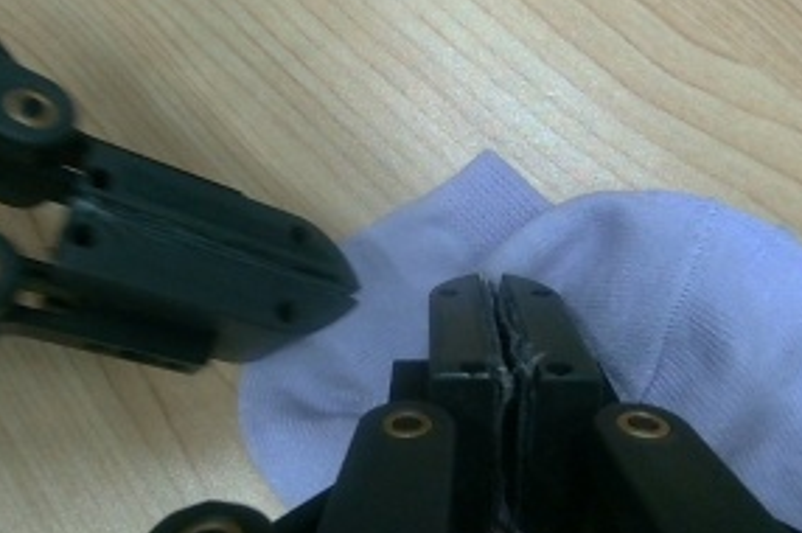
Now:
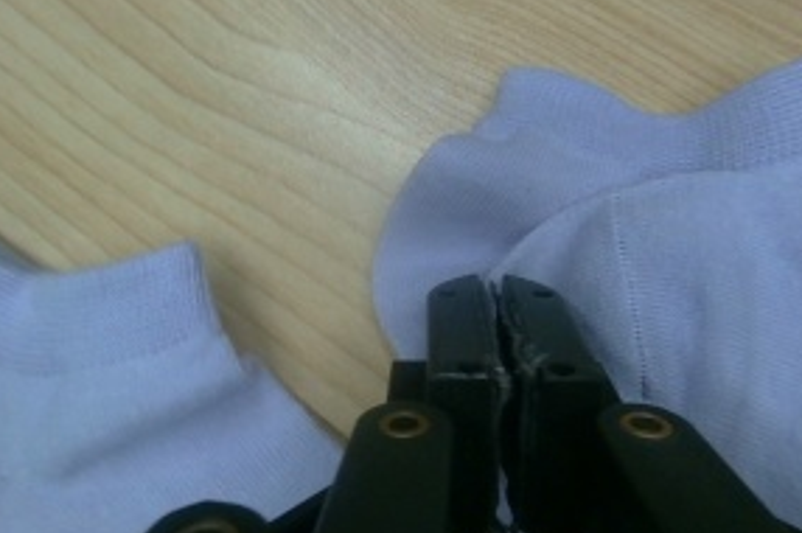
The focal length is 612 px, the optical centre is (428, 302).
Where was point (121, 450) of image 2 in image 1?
hidden
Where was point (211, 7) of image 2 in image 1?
[666, 16]
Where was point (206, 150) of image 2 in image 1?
[668, 154]
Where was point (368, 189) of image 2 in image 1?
out of view
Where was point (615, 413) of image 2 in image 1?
on the gripper
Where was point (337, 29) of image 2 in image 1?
[799, 50]
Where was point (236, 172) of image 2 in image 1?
[701, 180]
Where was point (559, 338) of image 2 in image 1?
on the gripper
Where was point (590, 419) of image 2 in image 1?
on the gripper
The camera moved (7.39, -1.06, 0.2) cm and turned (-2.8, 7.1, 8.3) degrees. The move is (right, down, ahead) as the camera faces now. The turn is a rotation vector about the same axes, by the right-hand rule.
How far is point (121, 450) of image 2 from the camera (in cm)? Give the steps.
In image 1: hidden, so can't triangulate
Depth by eye ≈ 10.2 cm
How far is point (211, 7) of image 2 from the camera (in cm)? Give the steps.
In image 1: (666, 16)
Lens distortion: small
Without the rotation = (666, 16) rotated by (2.8, -7.1, -8.3) degrees = (543, -36)
Disparity in x = 543 - 211 = 332 px
Pixels from centre = 543 - 428 = 115 px
Depth = (focal length · move right - pixels from centre · move ahead) / disparity = (612 · 7.39 - 115 · 0.2) / 332 = (4522.68 - 23) / 332 = 4499.68 / 332 = 13.6 cm
